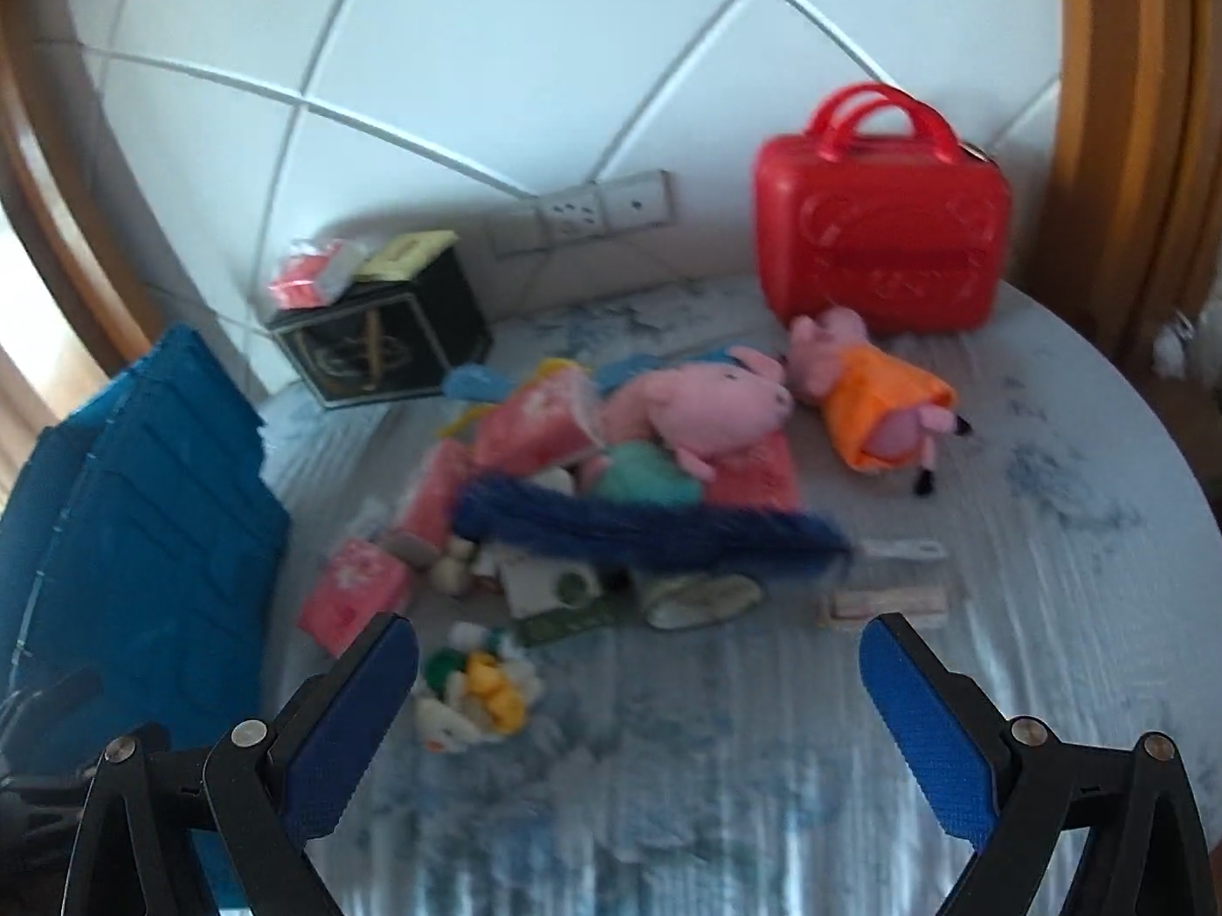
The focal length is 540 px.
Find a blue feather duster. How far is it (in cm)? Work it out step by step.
Pixel: (647, 539)
Endpoints: (455, 509), (847, 558)
Size in the image = √((847 - 455)² + (558 - 509)²) = 395 px
Actual size ≈ 31.9 cm
Depth = focal length · actual size / size in the image = 540 · 31.9 / 395 = 43.6 cm
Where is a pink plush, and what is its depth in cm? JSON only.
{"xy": [705, 412], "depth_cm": 42.8}
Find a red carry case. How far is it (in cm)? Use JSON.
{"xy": [890, 227], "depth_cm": 48.5}
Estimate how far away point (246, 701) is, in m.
0.400
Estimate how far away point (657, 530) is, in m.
0.404
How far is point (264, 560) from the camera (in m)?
0.503
